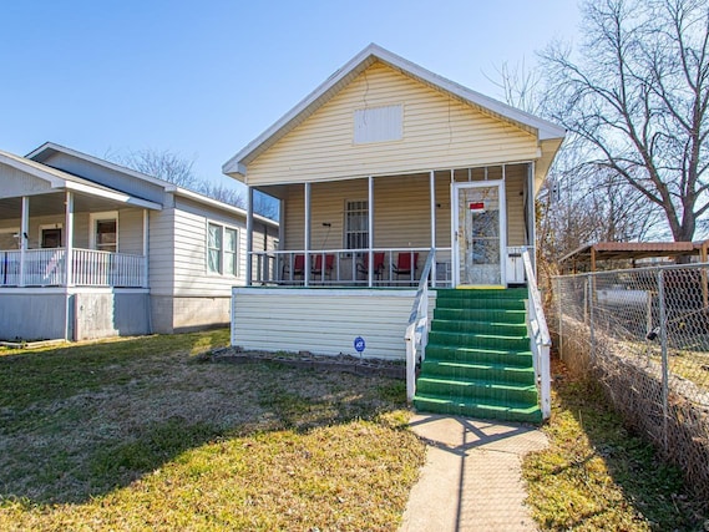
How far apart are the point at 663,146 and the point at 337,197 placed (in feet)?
64.0

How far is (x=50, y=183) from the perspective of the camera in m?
10.6

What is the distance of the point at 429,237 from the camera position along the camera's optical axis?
10126 mm

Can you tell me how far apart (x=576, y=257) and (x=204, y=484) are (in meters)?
15.5

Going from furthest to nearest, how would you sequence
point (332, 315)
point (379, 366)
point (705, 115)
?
point (705, 115) → point (332, 315) → point (379, 366)

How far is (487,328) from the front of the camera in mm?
6320

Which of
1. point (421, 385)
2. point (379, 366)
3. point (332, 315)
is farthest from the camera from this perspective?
point (332, 315)

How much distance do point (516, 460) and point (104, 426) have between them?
4.28 metres

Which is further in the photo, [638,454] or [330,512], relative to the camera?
[638,454]

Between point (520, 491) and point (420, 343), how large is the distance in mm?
3214

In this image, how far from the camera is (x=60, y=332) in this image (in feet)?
33.9

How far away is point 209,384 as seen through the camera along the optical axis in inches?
245

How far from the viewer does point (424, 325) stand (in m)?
6.58

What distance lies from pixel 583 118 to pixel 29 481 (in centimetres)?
2598

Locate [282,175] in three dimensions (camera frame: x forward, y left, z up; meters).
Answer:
(9.13, 1.59, 2.02)

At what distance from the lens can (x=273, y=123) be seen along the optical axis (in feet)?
29.0

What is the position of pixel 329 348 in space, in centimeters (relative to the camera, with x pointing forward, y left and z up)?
(789, 47, -158)

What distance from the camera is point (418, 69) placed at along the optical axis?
26.1 feet

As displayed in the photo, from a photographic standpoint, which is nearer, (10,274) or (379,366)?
(379,366)

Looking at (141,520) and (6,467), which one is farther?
(6,467)

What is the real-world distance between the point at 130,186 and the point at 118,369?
286 inches

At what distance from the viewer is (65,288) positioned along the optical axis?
34.0 feet

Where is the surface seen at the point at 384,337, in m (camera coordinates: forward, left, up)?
(7.46, -0.55, -1.29)
